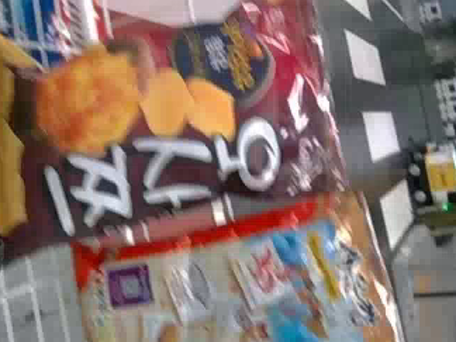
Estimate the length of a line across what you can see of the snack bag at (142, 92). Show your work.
Physical size ~ 12.6 cm
Opposite edges: (132, 24), (160, 215)
Apparent size = sqrt((160 - 132)**2 + (215 - 24)**2) = 193 px
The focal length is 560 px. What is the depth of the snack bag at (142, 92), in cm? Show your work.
Distance from the camera = focal length * physical size / apparent size = 560 * 12.6 / 193 = 36.6 cm
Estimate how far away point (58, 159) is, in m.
0.33
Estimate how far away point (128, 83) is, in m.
0.34
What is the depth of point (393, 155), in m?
6.39
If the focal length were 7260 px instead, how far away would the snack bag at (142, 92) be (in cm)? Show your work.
Distance from the camera = focal length * physical size / apparent size = 7260 * 12.6 / 193 = 474.0 cm
